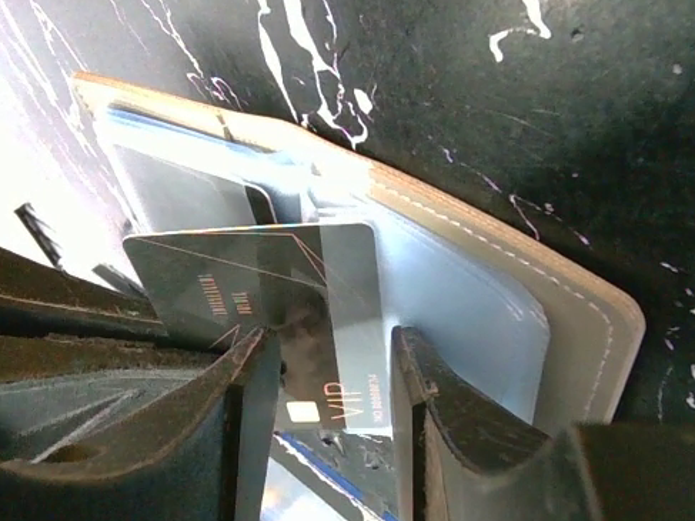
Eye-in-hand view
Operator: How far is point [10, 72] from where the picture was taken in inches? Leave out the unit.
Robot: 12.7
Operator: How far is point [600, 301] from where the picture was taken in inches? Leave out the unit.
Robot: 3.8
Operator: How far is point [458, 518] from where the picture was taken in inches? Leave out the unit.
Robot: 2.5
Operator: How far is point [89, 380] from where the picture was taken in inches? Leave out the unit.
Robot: 5.7
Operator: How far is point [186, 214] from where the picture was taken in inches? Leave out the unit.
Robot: 6.7
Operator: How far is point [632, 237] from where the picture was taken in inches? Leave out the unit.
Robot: 3.4
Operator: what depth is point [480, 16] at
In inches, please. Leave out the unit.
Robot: 3.3
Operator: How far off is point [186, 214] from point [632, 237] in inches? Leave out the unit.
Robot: 4.7
